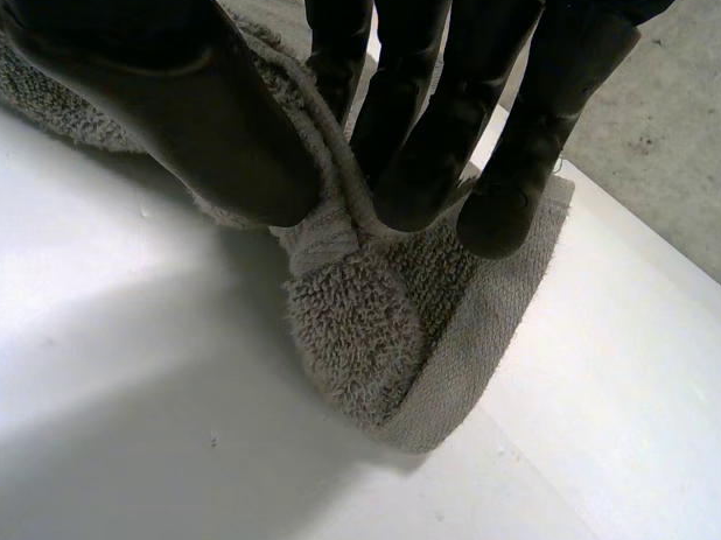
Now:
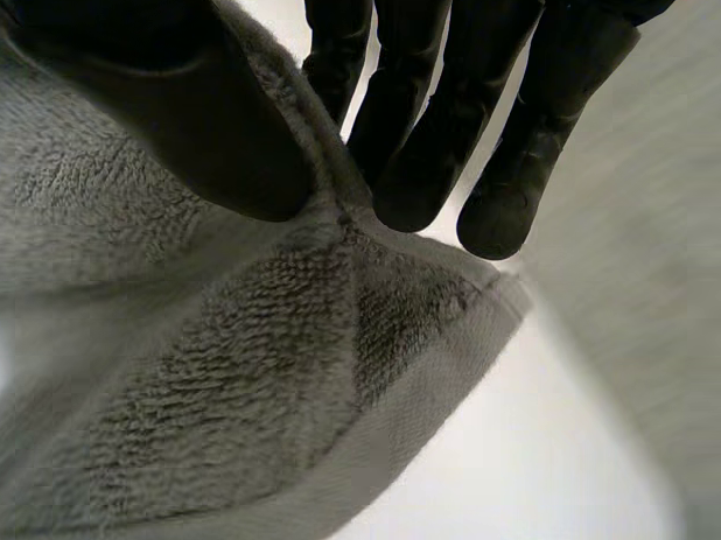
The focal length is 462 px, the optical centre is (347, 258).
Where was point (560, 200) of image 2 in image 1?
[702, 138]
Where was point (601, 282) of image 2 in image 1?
out of view
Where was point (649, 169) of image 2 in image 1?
out of view
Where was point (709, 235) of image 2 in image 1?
out of view
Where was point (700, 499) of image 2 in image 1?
out of view
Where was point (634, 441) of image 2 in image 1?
out of view
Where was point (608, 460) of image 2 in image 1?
out of view
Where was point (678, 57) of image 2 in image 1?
out of view
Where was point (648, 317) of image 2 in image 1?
out of view
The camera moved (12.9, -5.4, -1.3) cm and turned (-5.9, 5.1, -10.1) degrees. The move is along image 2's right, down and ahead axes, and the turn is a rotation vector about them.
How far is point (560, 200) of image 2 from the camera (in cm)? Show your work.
Match in image 1: (702, 138)
Lens distortion: small
Without the rotation = (702, 138) rotated by (5.9, -5.1, 10.1) degrees = (667, 154)
Parallax in x = 667 - 560 = 107 px
Pixels from centre = 667 - 347 = 320 px
Depth = (focal length · move right - pixels from centre · move ahead) / parallax = (462 · 12.9 - 320 · (-1.3)) / 107 = (5959.8 - (-416)) / 107 = 6375.8 / 107 = 59.6 cm
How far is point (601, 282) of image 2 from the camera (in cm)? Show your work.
Match in image 1: out of view, so can't triangulate
Depth ≈ 57.3 cm
